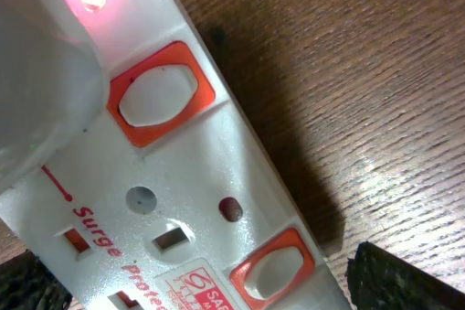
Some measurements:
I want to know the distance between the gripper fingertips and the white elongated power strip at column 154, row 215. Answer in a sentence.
Measured from the fingertips, the white elongated power strip at column 154, row 215 is 0.033 metres away.
